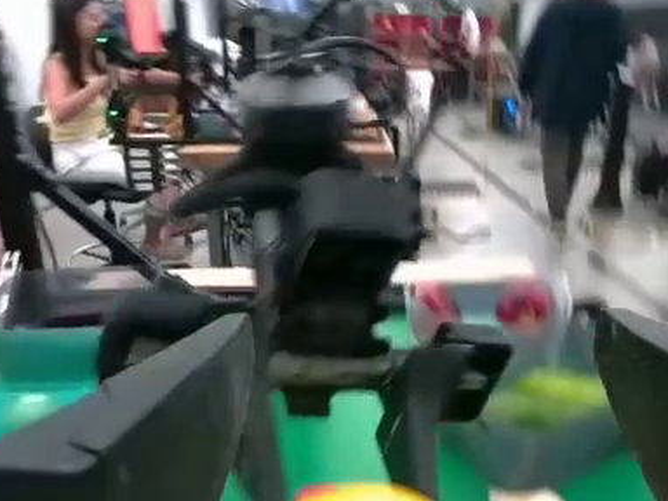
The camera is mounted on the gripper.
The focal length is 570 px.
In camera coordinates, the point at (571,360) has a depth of 0.656 meters.
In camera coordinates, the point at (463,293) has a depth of 0.804 meters.
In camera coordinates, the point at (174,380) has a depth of 0.077 meters.
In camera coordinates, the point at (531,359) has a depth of 0.655 meters.
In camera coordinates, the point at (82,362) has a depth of 0.715 meters.
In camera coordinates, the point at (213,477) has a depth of 0.091 meters.
